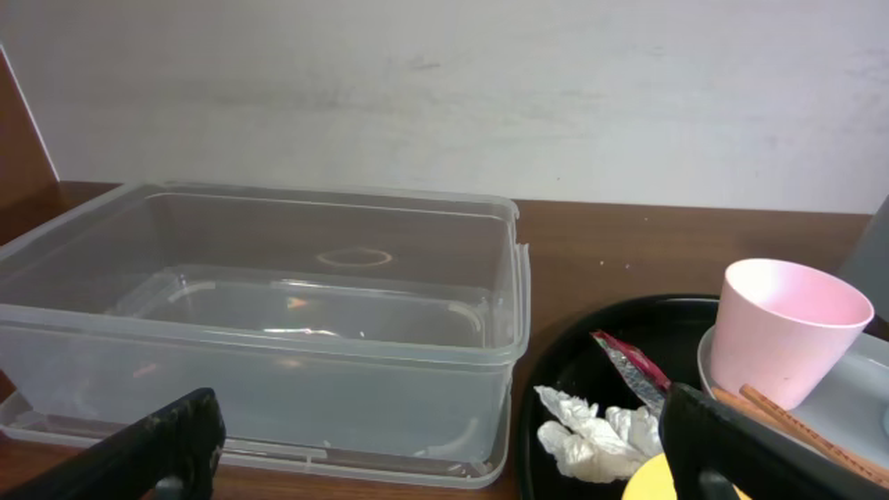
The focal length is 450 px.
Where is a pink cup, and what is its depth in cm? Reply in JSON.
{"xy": [767, 349], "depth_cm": 28.1}
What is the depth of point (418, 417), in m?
0.25
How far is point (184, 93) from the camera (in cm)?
57.3
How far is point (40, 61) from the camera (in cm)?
55.8
